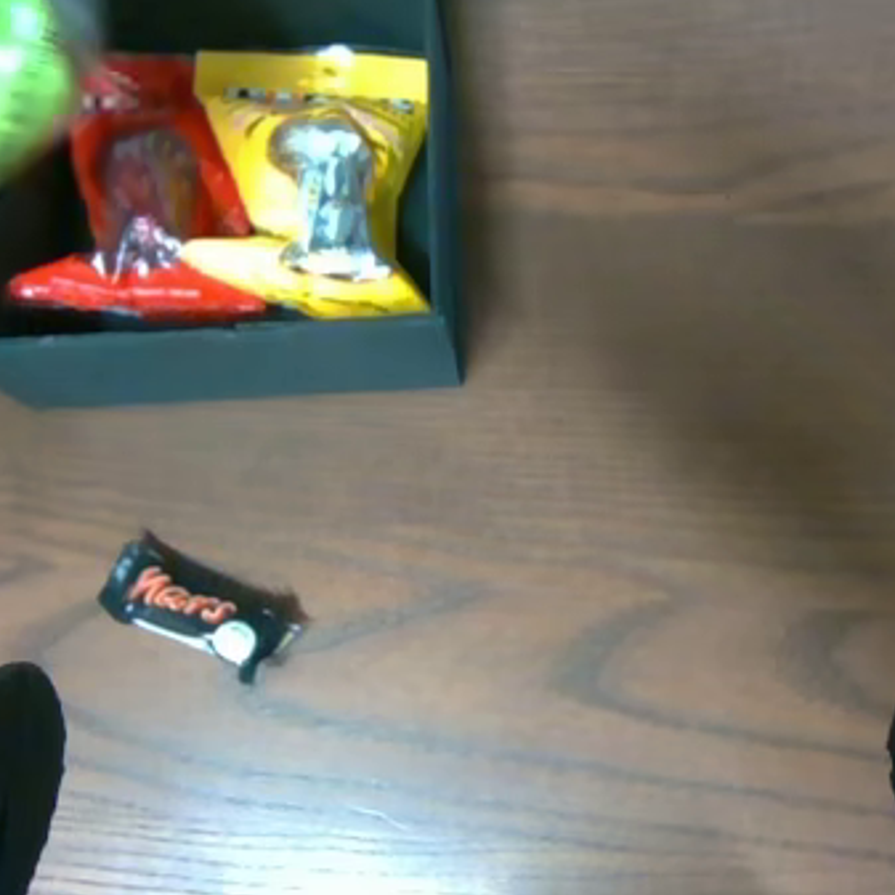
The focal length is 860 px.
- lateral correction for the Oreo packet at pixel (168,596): left
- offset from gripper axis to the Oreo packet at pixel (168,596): left: 5 in / down: 6 in
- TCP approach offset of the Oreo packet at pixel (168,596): 9 in
